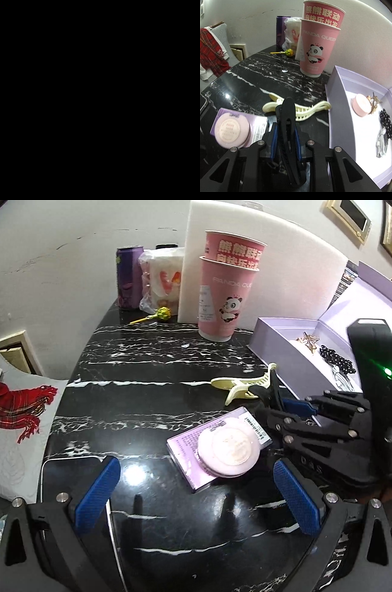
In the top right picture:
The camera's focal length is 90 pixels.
<question>distance camera the pink round case at <360, 106>
Give it in metres.</question>
<answer>0.15 meters</answer>
<question>What is the distance between the pink round case at <360, 106> and the long black hair clip at <286, 118>, measured point to point in metres?</question>
<answer>0.15 meters</answer>
<question>how far away is the surface at <275, 47> from the camera in this shot
Give it in metres.</question>
<answer>0.34 meters</answer>
<question>Using depth, how far is the surface at <246, 45> from the open lilac box at <338, 103> in metres?</question>
<answer>0.84 meters</answer>
<question>Can you tell how far the long black hair clip at <286, 118> is from the camera in metres?</question>
<answer>0.10 meters</answer>
